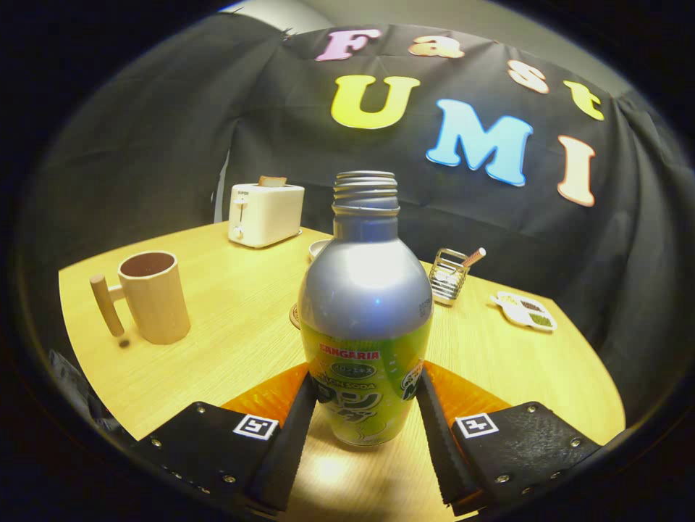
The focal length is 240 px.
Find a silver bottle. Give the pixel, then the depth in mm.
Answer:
(365, 304), 83 mm

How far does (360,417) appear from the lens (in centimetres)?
10.4

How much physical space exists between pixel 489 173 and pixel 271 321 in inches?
28.18

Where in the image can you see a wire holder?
(450, 275)

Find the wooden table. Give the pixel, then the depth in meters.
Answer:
[237, 348], 0.248 meters

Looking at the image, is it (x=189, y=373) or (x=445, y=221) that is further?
(x=445, y=221)

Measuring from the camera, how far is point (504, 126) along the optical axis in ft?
1.66

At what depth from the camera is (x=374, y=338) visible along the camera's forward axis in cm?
8.3

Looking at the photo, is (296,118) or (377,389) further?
(296,118)

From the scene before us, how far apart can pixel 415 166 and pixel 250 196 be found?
0.49 meters

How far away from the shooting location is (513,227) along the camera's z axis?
1.935 feet

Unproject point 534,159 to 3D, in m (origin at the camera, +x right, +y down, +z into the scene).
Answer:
(0.570, -0.376, 0.499)

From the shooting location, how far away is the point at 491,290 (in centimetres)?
52.1

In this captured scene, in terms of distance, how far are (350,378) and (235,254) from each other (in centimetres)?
50.8

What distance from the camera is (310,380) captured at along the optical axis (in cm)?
11.9

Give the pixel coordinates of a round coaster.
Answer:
(295,316)

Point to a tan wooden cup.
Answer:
(152, 296)

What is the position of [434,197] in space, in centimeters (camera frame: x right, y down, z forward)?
(26.3, -22.6, 66.8)

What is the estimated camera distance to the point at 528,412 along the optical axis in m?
0.05

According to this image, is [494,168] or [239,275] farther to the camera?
[494,168]

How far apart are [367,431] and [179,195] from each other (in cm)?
116.4

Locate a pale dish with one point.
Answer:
[318, 249]

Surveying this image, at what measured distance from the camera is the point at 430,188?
66.6 centimetres
